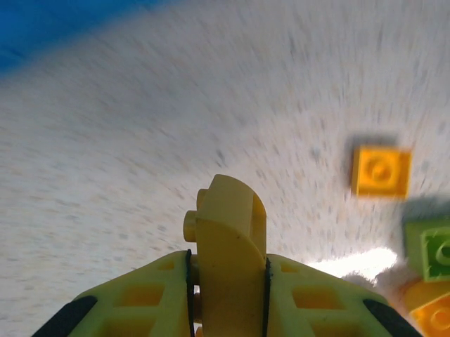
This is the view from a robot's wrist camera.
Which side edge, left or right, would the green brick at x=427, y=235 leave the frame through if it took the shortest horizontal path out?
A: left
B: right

B

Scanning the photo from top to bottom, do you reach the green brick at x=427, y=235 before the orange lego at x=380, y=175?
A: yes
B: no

B

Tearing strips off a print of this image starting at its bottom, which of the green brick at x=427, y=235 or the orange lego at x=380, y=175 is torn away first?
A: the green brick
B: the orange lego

A

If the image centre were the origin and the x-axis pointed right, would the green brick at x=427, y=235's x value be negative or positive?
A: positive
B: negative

A

